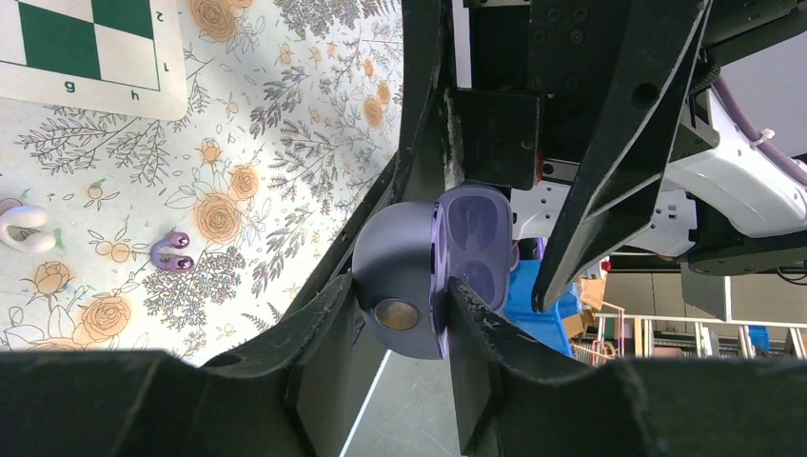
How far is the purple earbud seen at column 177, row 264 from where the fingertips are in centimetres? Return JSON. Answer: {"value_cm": 21.8}
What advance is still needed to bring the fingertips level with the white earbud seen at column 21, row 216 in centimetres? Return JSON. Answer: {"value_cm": 6.9}
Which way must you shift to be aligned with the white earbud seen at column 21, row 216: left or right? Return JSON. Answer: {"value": "left"}
